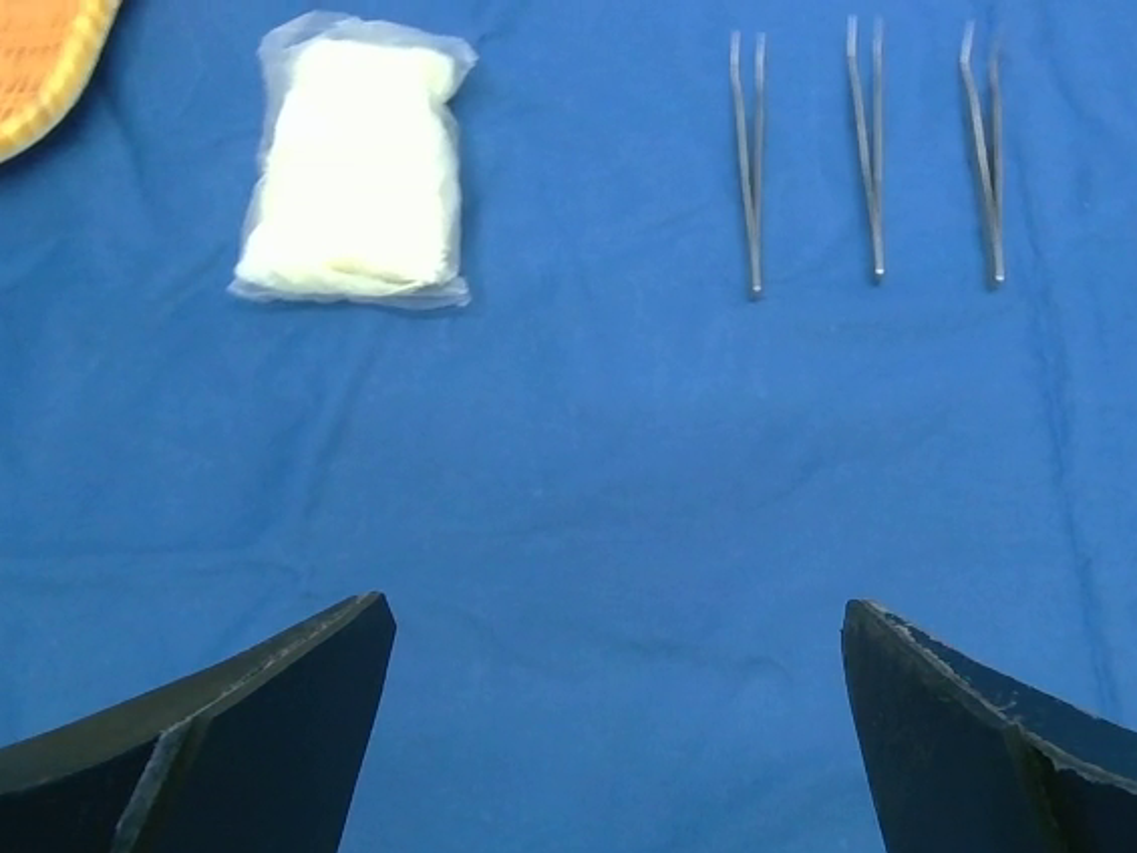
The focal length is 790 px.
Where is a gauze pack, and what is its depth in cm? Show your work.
Pixel: (355, 206)
Edges: (259, 154), (458, 165)
Apparent size = sqrt((458 - 259)**2 + (165 - 154)**2) = 199 px
Physical size ~ 7.9 cm
Depth = focal length * physical size / apparent size = 790 * 7.9 / 199 = 31.4 cm
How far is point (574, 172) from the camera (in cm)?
32.8
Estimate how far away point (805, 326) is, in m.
0.316
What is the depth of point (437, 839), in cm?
27.7
